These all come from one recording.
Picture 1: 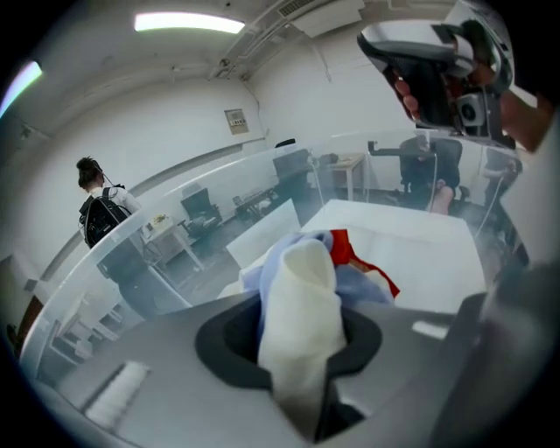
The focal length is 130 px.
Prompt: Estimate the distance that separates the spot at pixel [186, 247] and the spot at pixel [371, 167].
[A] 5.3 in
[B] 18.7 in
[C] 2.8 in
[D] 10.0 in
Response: B

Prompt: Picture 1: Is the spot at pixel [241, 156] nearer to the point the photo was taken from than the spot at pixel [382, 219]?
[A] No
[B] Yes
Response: A

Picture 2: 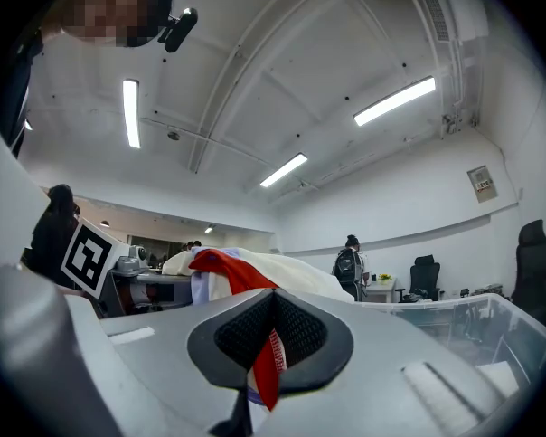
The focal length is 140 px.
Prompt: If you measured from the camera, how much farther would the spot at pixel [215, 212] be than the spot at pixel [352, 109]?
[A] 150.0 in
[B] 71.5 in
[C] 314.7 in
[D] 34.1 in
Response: B

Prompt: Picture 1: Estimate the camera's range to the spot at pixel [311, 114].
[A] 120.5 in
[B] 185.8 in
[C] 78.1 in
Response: C

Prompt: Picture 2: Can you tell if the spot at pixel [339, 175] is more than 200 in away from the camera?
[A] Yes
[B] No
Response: B

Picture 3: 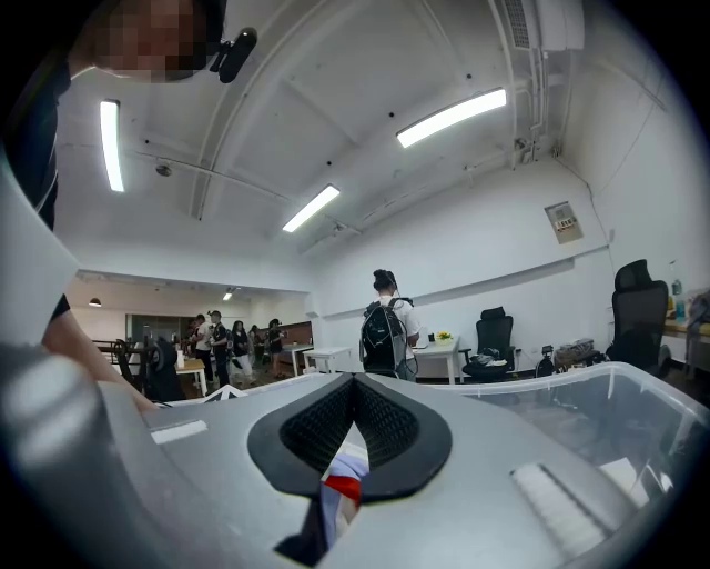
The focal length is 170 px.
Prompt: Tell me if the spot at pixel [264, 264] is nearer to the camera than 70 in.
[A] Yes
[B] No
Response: B

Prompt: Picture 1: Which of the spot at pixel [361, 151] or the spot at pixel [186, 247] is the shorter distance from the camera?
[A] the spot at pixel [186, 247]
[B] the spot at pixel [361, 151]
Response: A

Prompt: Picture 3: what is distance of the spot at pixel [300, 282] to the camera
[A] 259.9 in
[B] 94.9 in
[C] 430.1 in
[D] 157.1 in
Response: D

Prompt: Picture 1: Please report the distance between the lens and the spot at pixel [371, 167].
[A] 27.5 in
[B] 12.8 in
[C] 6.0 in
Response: B

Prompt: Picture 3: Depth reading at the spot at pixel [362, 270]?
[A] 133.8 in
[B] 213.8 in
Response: A

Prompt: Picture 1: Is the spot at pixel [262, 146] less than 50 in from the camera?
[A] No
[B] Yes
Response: A

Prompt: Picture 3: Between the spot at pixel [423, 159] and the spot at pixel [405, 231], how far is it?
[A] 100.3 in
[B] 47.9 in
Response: B

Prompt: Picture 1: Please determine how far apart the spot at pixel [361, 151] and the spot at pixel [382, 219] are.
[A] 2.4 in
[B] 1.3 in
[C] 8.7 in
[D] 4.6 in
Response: C

